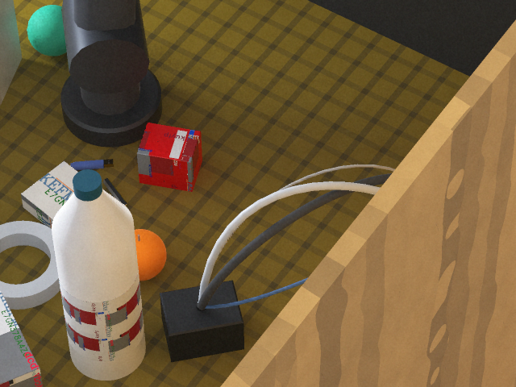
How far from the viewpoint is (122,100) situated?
2.425 m

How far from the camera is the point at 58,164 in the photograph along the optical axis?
7.994 ft

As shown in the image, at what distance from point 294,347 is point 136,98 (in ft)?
2.965

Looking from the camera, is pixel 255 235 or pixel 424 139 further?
pixel 255 235

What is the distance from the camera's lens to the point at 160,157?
2.366 metres

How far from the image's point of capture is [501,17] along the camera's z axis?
2.408m

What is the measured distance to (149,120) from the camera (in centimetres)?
244.5

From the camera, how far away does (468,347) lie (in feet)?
6.944

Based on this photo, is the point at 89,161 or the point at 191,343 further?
the point at 89,161

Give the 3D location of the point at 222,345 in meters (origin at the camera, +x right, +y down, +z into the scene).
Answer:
(-0.041, 0.175, 2.242)

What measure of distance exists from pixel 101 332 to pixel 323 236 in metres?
0.340

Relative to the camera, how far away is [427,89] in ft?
8.228

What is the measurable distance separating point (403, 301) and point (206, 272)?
1.323 feet

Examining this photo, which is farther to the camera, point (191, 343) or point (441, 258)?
point (191, 343)

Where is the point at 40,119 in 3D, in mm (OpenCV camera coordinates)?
(-277, -94, 2483)

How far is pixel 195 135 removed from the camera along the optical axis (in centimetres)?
238.7

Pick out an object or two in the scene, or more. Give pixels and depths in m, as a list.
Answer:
- bottle (99, 280): 2.084 m
- plug (93, 164): 2.423 m

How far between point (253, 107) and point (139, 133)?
0.155 meters
